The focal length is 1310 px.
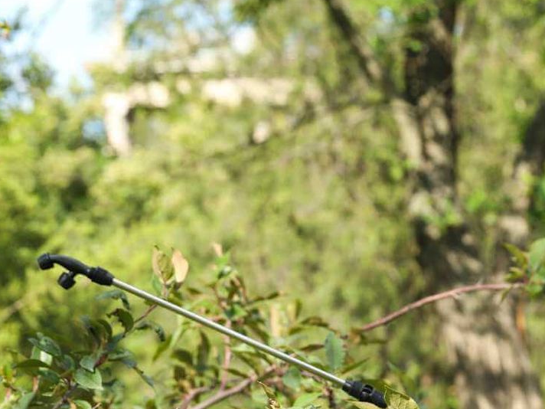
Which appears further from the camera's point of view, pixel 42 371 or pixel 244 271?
pixel 244 271

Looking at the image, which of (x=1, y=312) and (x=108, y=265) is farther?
(x=108, y=265)

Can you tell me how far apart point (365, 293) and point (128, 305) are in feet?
53.3

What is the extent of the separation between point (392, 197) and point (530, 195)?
701 centimetres

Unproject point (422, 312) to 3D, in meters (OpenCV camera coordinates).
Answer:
(1.85, 1.32, 16.08)

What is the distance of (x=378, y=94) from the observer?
38.6ft

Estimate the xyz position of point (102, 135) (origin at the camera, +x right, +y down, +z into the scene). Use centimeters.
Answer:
(-358, -145, 2824)

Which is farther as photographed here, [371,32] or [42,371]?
[371,32]

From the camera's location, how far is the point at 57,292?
9.45m

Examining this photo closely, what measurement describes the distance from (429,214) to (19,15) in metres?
3.36

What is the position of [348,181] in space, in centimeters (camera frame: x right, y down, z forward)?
(104, -32, 1802)

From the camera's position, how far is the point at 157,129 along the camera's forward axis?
25636 mm

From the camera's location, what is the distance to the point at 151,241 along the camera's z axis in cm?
1328

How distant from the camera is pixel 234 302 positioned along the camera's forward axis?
368 centimetres

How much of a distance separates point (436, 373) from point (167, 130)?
645 cm

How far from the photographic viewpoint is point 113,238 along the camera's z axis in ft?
42.4

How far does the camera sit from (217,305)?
3651mm

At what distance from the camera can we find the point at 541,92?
61.2 ft

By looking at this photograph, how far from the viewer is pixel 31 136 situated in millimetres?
14889

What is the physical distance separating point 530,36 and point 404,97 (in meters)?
9.14

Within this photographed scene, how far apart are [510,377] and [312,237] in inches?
336

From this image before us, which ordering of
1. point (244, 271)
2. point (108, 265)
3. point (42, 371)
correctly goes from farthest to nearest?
point (244, 271) → point (108, 265) → point (42, 371)

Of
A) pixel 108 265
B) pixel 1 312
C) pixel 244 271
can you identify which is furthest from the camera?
pixel 244 271
